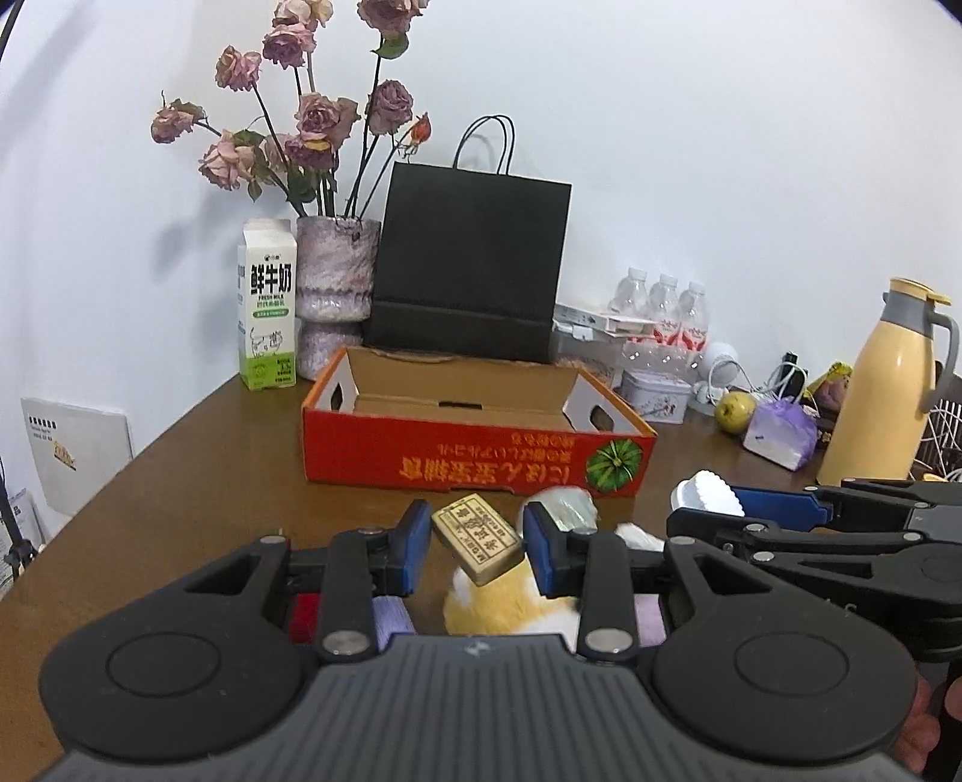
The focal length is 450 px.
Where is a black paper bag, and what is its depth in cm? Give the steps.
Position in the image: (469, 265)
Edge pixels: (377, 253), (558, 276)
Size in pixels = √((558 − 377)² + (276 − 253)²) = 182 px
True size ≈ 25.1 cm
Distance from the camera = focal length × true size / size in pixels = 450 × 25.1 / 182 = 62.1 cm
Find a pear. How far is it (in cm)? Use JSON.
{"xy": [735, 412], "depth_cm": 62.7}
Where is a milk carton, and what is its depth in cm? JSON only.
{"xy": [268, 307], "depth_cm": 54.2}
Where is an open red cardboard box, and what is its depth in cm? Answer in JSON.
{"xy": [475, 464], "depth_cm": 39.0}
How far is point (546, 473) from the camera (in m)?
0.403
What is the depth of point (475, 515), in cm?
15.6
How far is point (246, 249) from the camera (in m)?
0.497
